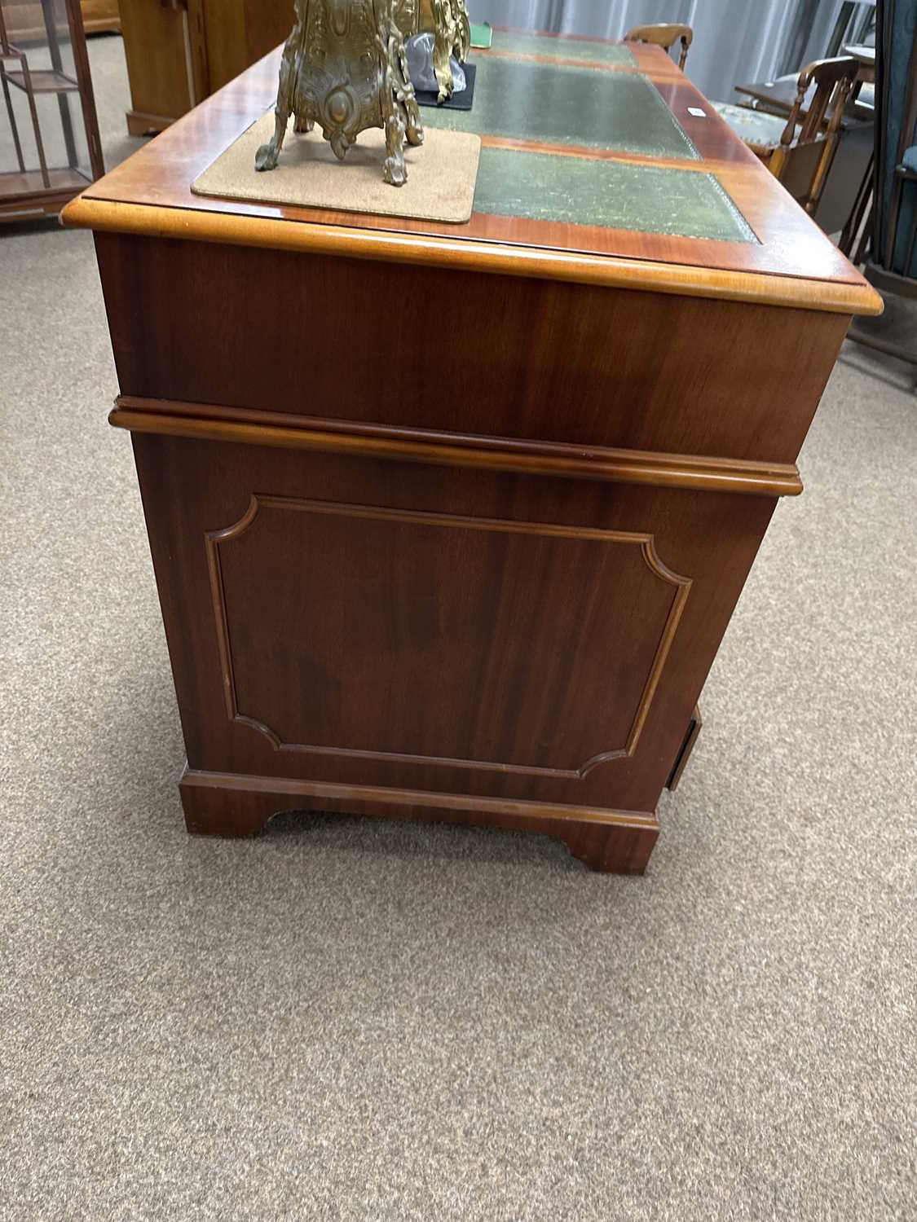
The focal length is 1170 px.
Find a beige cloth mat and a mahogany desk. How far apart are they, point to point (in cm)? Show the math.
Beige cloth mat: pixel (350, 175), depth ≈ 134.0 cm
Mahogany desk: pixel (488, 490), depth ≈ 138.3 cm
Difference in the image plane ≈ 39.1 cm
Depth difference = 138.3 - 134.0 = 4.3 cm
Total distance = √(difference in the image plane² + depth difference²) = √(39.1² + 4.3²) = 39.3 cm
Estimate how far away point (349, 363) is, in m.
1.284
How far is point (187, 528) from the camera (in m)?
1.447
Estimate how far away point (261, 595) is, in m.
1.510
